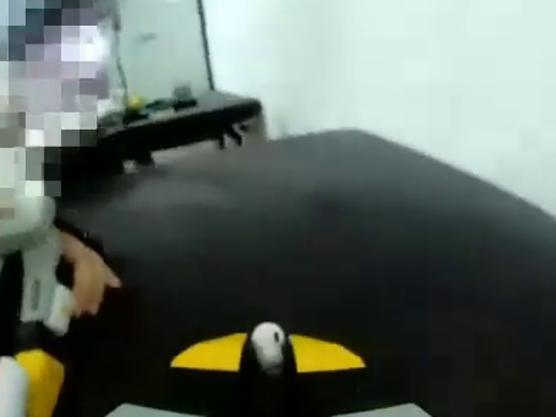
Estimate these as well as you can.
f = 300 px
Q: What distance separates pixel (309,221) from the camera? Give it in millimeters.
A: Approximately 287 mm.
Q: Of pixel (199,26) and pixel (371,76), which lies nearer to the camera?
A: Pixel (371,76).
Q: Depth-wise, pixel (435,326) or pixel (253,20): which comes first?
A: Pixel (435,326).
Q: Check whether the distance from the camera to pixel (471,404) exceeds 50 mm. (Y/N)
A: Y.
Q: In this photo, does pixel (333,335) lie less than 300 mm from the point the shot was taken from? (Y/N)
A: Y.
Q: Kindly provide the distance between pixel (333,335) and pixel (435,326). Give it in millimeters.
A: Approximately 65 mm.
